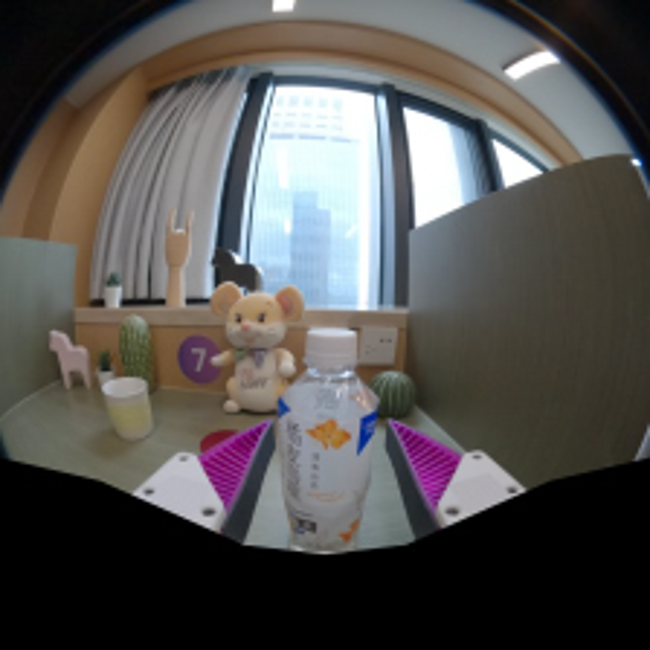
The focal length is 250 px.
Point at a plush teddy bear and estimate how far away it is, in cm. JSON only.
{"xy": [256, 323], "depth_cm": 45.4}
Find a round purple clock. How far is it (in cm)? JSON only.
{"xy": [195, 352], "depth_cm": 54.2}
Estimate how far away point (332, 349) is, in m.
0.141
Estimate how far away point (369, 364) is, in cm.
59.1
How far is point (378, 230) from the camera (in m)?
1.240
